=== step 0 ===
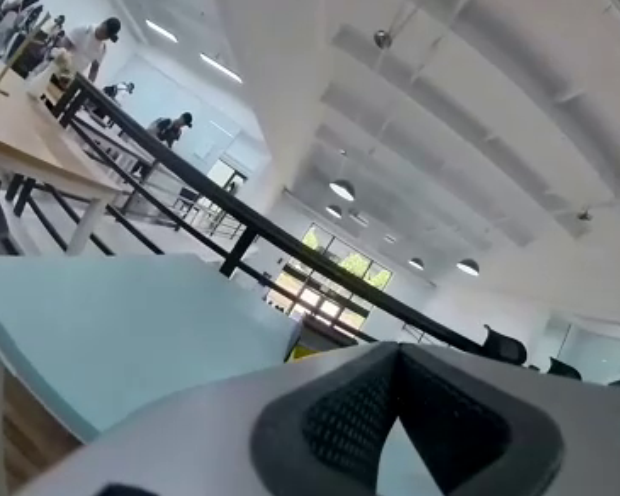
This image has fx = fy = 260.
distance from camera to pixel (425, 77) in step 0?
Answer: ~9.0 ft
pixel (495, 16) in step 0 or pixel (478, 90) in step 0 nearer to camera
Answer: Pixel (495, 16) in step 0
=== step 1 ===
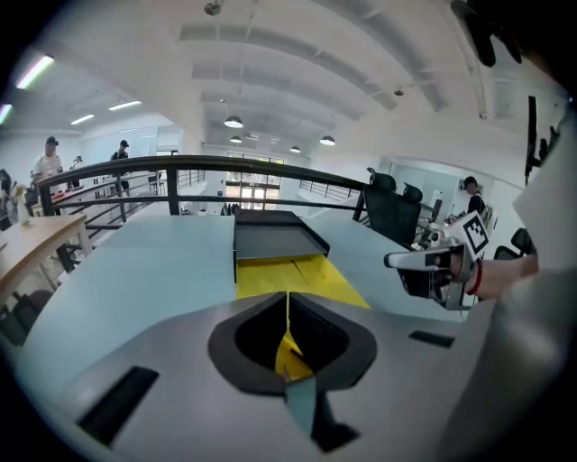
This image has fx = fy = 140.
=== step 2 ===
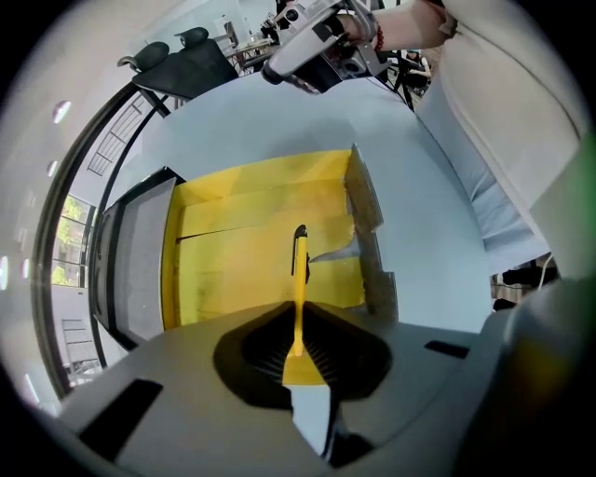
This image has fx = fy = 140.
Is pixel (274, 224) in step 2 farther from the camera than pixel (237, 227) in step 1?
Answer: No
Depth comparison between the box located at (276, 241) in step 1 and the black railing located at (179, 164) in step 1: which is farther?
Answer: The black railing
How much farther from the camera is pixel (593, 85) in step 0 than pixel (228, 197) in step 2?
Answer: 3.1 ft
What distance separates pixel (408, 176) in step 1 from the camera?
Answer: ~13.1 ft
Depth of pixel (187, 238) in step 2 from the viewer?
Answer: ~0.5 ft
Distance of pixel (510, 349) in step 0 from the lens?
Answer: ~3.3 ft
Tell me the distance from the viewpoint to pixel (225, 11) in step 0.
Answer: ~5.6 ft
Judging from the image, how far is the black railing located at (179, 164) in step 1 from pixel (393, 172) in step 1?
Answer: ~21.4 ft
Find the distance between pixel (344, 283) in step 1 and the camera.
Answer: ~0.8 ft
